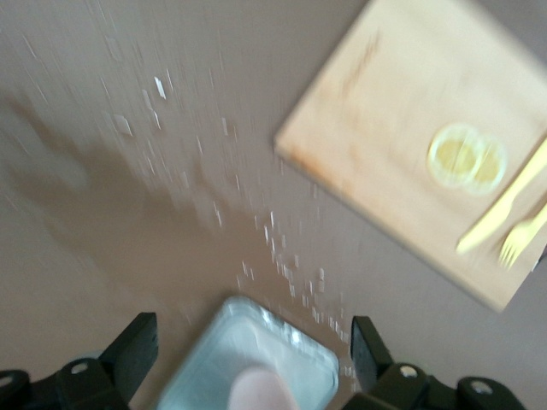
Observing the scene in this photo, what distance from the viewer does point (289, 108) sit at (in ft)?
1.135

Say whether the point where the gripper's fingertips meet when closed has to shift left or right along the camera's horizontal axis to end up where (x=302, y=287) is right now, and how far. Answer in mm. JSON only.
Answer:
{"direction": "right", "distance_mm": 40}

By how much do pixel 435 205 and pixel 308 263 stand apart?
0.154 m

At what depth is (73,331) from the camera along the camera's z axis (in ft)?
1.121

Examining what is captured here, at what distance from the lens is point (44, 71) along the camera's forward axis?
0.315 meters

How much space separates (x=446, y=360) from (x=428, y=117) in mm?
288

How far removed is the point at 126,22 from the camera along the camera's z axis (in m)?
0.320

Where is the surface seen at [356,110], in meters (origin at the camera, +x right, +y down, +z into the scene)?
(0.083, -0.101, 0.341)

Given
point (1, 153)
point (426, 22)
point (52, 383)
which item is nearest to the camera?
point (52, 383)

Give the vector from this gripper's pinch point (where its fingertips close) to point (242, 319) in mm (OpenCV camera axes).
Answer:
(-23, 47, 160)

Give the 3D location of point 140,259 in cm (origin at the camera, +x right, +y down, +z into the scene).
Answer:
(-14.1, 5.3, 34.3)

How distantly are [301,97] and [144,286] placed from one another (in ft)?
0.843

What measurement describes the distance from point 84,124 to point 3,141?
7.6cm

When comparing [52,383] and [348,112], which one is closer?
[52,383]

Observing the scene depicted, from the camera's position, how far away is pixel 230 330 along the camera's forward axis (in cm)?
32.3

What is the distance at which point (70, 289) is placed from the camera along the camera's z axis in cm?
33.7

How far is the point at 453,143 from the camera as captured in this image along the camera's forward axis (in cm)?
35.5

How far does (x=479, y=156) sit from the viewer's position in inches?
14.16

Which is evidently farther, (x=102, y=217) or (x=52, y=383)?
(x=102, y=217)

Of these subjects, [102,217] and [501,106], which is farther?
[501,106]

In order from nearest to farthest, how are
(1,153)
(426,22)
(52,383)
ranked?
(52,383) < (1,153) < (426,22)

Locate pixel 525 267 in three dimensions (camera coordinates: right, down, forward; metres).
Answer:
(0.292, 0.069, 0.385)

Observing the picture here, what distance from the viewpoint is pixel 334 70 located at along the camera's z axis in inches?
13.24

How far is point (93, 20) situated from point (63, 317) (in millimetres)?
298

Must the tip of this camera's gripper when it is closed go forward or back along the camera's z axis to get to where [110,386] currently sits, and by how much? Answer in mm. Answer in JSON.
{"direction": "back", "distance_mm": 71}

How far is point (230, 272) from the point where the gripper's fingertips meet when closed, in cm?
19.5

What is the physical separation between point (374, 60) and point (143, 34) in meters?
0.233
